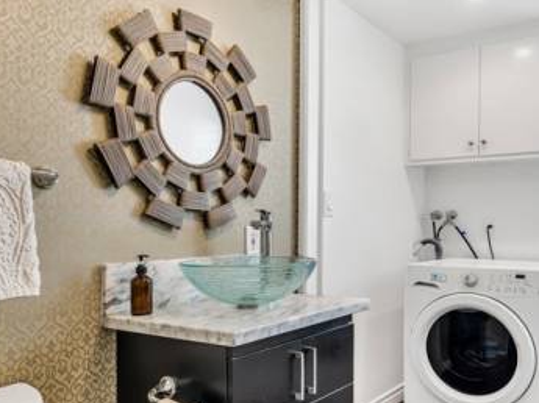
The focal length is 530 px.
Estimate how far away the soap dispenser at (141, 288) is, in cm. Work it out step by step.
Edge pixels: (142, 254), (142, 315)
Real span ~ 18.9 cm
Span in pixels = 315 - 254 = 61 px
Depth = focal length * real span / span in pixels = 530 * 18.9 / 61 = 164.2 cm
